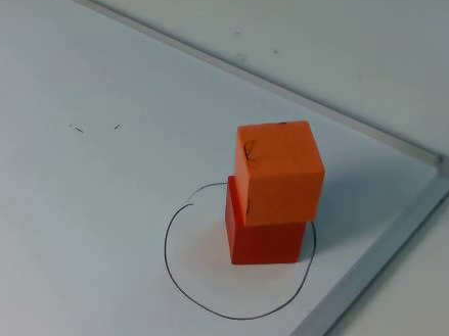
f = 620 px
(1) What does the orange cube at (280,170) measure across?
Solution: From the image, the width of the orange cube at (280,170) is estimated at 2.5 inches.
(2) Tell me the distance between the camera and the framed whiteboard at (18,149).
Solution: In camera coordinates, the framed whiteboard at (18,149) has a depth of 23.4 inches.
